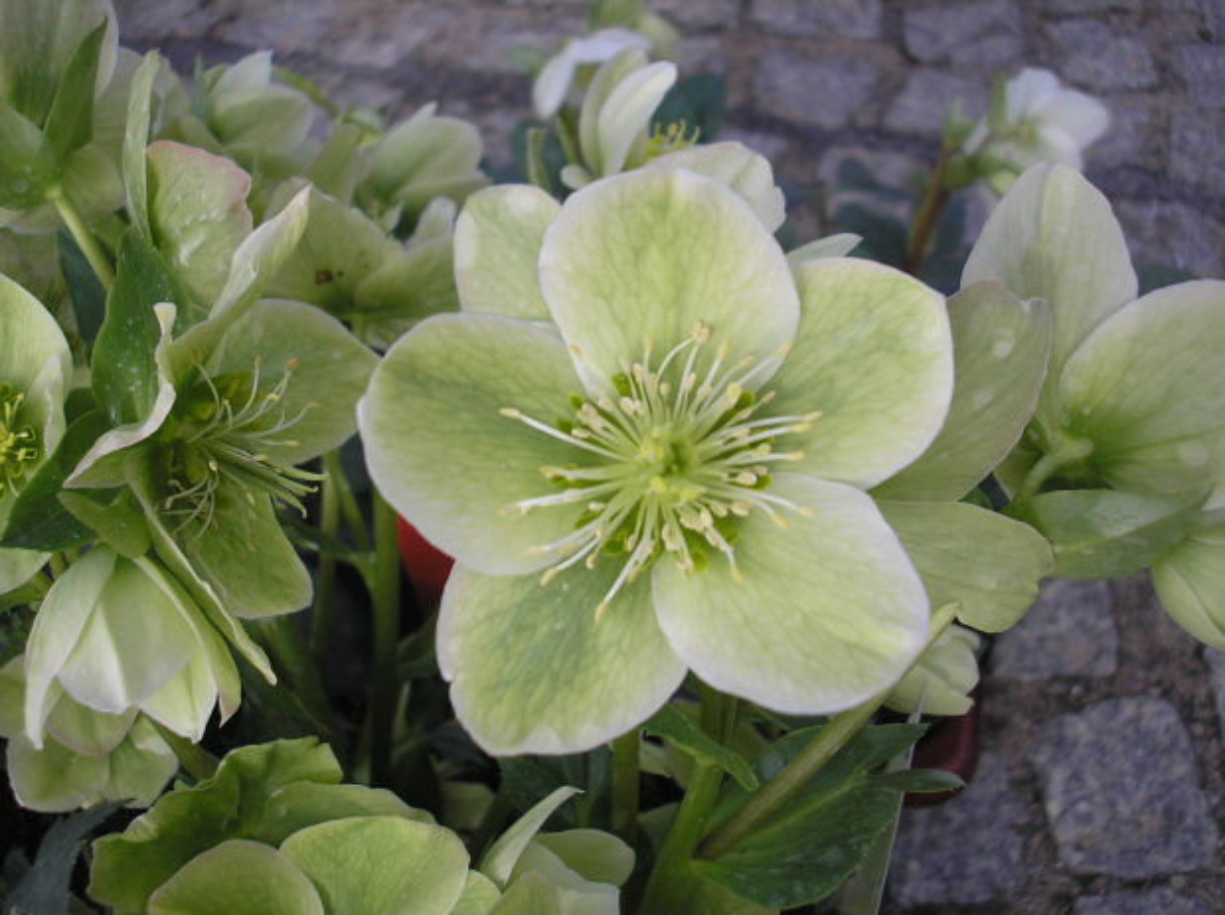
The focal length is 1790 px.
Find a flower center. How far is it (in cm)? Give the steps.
Location: (668, 463)
Edge pixels: (530, 554), (787, 348)
Apparent size = sqrt((787 - 530)^2 + (554 - 348)^2) = 329 px
Actual size ≈ 4.3 cm
Distance from the camera = focal length * actual size / apparent size = 1790 * 4.3 / 329 = 23.4 cm
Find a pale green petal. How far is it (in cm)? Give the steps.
Location: (801, 605)
Edge pixels: (666, 633), (917, 580)
Apparent size = sqrt((917 - 666)^2 + (633 - 580)^2) = 257 px
Actual size ≈ 3.1 cm
Distance from the camera = focal length * actual size / apparent size = 1790 * 3.1 / 257 = 21.6 cm
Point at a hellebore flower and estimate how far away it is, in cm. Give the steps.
Location: (660, 459)
Edge pixels: (654, 168), (660, 702)
Apparent size = sqrt((660 - 654)^2 + (702 - 168)^2) = 534 px
Actual size ≈ 6.7 cm
Distance from the camera = focal length * actual size / apparent size = 1790 * 6.7 / 534 = 22.5 cm
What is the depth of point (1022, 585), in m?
0.22
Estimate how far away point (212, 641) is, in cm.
23.6
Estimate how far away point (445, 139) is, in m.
0.34
